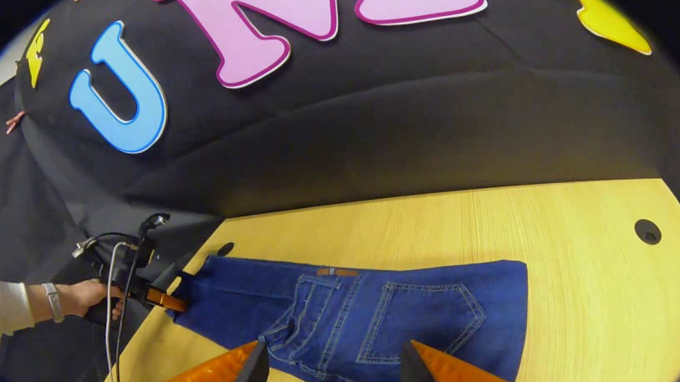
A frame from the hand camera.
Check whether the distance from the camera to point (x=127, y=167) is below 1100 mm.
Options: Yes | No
Yes
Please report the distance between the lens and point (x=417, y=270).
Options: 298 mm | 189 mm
298 mm
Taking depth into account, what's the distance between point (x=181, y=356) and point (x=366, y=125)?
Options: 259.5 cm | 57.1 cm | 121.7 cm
57.1 cm
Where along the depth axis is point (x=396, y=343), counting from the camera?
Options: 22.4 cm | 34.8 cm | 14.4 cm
22.4 cm
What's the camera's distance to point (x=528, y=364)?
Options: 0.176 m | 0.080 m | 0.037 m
0.176 m
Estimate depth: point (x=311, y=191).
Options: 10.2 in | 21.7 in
21.7 in
